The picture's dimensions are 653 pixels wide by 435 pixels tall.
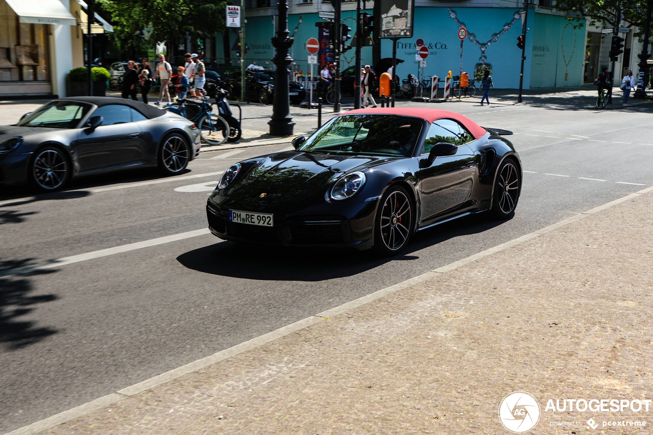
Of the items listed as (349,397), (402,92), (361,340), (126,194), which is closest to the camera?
(349,397)

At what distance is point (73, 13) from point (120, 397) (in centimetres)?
2484

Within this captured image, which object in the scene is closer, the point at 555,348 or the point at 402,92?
the point at 555,348

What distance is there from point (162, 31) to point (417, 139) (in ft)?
110

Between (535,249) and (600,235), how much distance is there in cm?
105

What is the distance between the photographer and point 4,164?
29.5 feet

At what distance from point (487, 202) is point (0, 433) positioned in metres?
5.72

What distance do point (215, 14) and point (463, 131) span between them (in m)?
38.4

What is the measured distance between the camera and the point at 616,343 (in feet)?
13.0

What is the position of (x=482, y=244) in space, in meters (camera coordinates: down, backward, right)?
(0.28, -6.82, 1.60)

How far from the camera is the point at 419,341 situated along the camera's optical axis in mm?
4066

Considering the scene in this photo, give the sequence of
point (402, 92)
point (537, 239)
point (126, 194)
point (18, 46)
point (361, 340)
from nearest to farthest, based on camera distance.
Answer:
point (361, 340) → point (537, 239) → point (126, 194) → point (18, 46) → point (402, 92)

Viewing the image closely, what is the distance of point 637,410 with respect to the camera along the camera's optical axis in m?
3.16

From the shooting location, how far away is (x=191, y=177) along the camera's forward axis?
36.2 feet

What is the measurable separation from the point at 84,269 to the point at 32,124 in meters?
5.03

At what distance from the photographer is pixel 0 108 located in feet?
71.8

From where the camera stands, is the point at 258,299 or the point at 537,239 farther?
the point at 537,239

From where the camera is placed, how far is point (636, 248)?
6.41m

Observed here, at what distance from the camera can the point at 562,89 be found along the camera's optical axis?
152ft

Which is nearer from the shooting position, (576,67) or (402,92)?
(402,92)

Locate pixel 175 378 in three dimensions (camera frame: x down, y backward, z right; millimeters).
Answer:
(869, -3586, -814)

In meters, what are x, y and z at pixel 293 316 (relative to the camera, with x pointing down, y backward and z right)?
(0.69, -4.69, -0.23)

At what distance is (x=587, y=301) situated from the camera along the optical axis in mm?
4805
